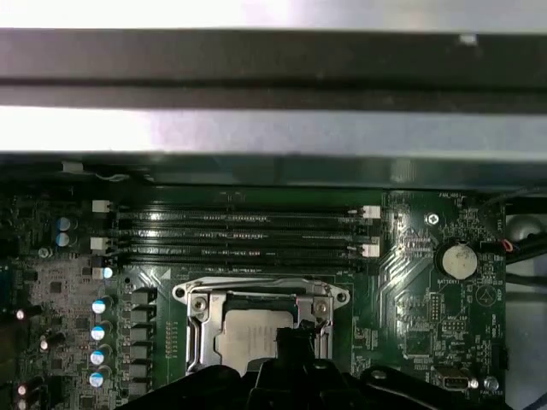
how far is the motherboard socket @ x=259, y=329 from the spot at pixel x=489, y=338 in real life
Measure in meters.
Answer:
Around 0.135 m
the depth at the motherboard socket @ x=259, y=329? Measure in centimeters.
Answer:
Around 19.1 cm
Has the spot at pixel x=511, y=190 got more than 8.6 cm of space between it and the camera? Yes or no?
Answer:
Yes
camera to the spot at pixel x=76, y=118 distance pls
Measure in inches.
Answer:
Around 2.0 in
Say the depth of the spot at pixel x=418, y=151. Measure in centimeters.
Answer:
Around 4.9 cm
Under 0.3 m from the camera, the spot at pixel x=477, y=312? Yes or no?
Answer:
Yes
